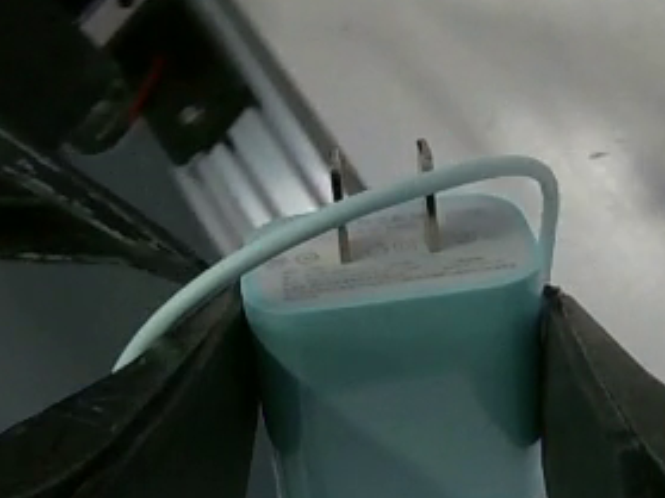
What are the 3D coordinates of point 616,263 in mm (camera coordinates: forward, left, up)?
(422, -131, -7)

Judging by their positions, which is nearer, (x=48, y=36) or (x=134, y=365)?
(x=134, y=365)

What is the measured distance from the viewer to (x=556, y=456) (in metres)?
0.117

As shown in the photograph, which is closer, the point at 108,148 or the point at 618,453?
the point at 618,453

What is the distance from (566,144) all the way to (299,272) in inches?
12.93

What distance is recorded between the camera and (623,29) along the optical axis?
16.30 inches

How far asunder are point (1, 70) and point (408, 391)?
0.510ft

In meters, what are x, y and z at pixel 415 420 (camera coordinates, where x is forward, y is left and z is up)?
(0.134, -0.012, -0.024)

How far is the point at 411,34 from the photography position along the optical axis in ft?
1.586

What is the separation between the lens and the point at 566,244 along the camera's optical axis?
43.7 cm

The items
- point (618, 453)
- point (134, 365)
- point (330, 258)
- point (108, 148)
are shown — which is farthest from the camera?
point (108, 148)

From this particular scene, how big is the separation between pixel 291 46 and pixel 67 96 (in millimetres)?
292

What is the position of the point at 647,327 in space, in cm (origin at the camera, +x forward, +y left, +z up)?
(41.5, -14.3, -3.6)

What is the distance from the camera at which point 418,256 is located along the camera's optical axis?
13.1 centimetres

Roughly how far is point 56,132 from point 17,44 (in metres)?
0.026

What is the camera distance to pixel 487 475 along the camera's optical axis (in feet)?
0.453

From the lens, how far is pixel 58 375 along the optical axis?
65.7cm

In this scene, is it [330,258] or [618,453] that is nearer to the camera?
[618,453]

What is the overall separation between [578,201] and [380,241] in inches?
12.47

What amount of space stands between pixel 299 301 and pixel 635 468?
58mm

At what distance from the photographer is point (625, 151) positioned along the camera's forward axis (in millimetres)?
417

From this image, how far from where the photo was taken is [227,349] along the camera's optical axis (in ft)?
0.402

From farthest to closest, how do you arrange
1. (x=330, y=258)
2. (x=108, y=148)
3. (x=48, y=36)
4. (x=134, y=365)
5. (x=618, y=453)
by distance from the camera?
(x=108, y=148) > (x=48, y=36) > (x=330, y=258) > (x=134, y=365) > (x=618, y=453)
